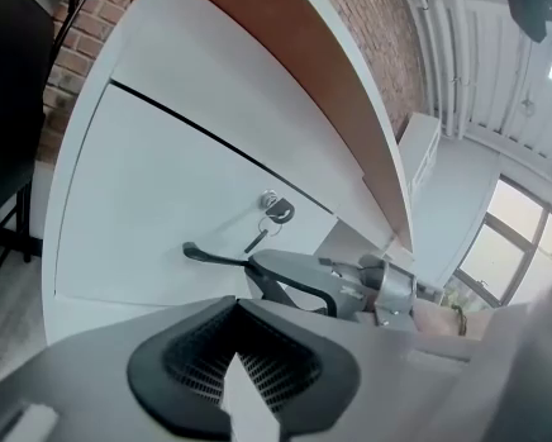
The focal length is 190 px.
in the picture how much farther away the spot at pixel <375, 188> is than the spot at pixel <307, 150>
(Unit: cm) Reply in plain English. Around 13.5 cm deeper.
Which of these is closer to the viewer: the spot at pixel <222, 226> or the spot at pixel <95, 224>? Reply in plain English. Should be the spot at pixel <95, 224>.
Work out how far the spot at pixel <305, 95> is from the camera's viewpoint. (Unit: cm) Reply in plain English. It's about 15.5 cm away.
How far from the camera would you say the spot at pixel <399, 123> is in cm? Reply in plain English. Somewhere near 153.6 cm.
How far away does the spot at pixel <85, 186> sit from the point where this was shot in cm? Reply in plain English. The camera is 8.4 cm from the spot at pixel <85, 186>.
What distance is there between the spot at pixel <375, 188> and the spot at pixel <85, 186> in cm? Reply in plain English. Roughly 38.5 cm in a straight line.
